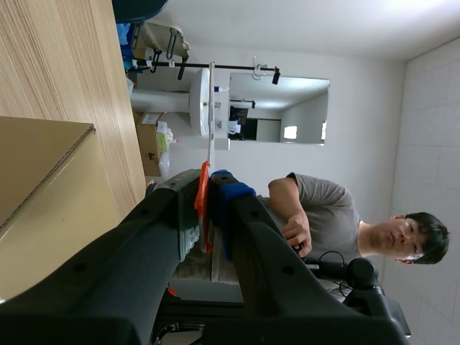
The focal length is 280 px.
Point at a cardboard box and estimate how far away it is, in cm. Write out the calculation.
Position in the image: (146, 129)
Opposite edges: (148, 113), (148, 175)
Size in pixels = 175 − 113 = 62 px
Physical size ≈ 47.2 cm
Depth = focal length × physical size ÷ size in pixels = 280 × 47.2 ÷ 62 = 213.2 cm
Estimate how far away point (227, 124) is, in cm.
231.2
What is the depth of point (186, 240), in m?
0.110
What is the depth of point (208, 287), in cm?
101.6
